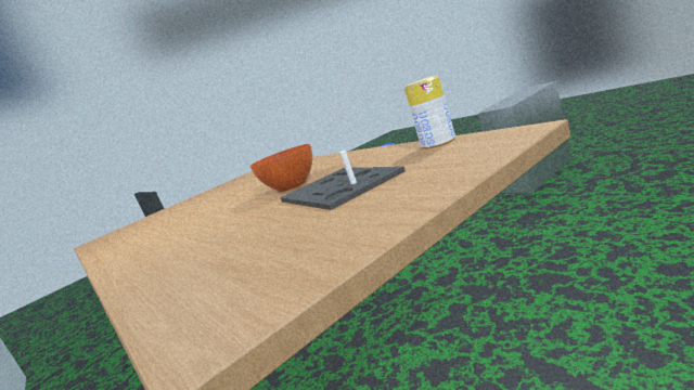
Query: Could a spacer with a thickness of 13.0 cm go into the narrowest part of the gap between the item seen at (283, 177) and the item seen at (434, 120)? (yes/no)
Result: yes
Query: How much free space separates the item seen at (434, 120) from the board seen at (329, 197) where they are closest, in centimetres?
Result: 11.1
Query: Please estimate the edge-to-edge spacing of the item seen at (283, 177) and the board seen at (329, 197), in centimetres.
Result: 4.6
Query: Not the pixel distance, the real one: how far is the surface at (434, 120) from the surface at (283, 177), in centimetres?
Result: 30.7
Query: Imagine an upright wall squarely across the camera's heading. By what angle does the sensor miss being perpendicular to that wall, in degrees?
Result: 76
